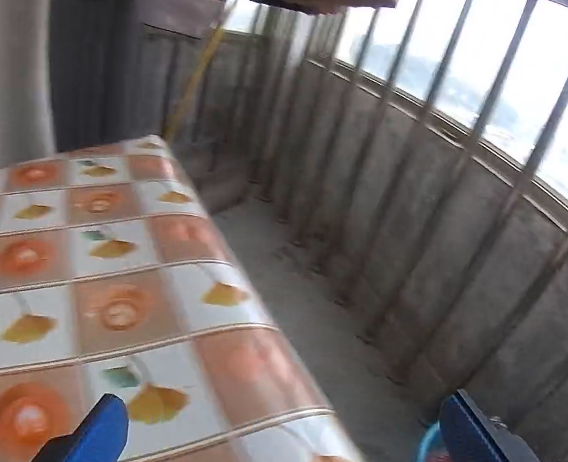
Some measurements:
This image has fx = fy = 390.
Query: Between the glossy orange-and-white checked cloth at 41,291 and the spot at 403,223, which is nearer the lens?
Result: the glossy orange-and-white checked cloth at 41,291
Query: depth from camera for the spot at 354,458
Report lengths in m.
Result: 0.26 m
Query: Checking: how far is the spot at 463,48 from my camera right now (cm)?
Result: 75 cm
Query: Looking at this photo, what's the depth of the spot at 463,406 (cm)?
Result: 9 cm
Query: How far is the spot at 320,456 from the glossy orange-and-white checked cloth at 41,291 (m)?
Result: 0.29 m
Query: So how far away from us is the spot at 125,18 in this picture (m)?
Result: 0.79 m
